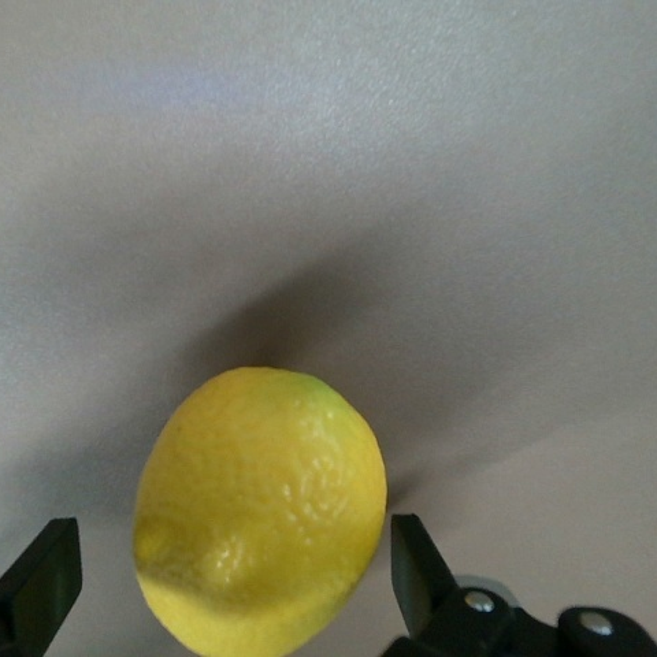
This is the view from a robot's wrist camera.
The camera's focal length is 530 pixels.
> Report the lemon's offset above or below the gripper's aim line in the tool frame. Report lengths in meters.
up by 0.026 m
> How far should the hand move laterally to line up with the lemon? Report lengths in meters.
right by 0.008 m
